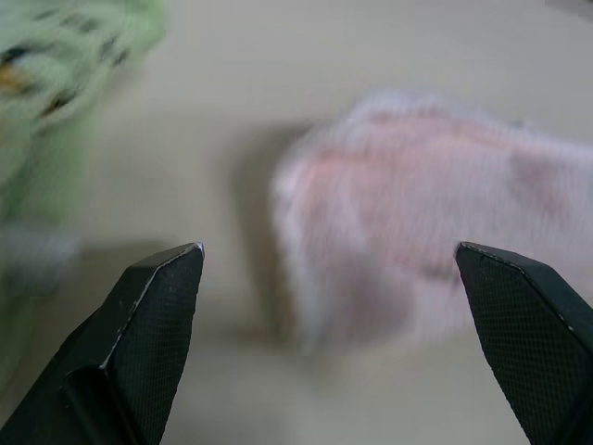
* **camera depth of the spot at (63, 207):** 0.106 meters
* **camera depth of the spot at (46, 50):** 0.105 meters
* **camera depth of the spot at (54, 191):** 0.105 meters
* **camera depth of the spot at (119, 342):** 0.060 meters
* **camera depth of the spot at (531, 427):** 0.069 meters
* **camera depth of the spot at (116, 49):** 0.125 meters
* **the spot at (327, 183) camera range:** 0.150 meters
* **Euclidean the spot at (119, 342)–the spot at (54, 191):** 0.067 meters
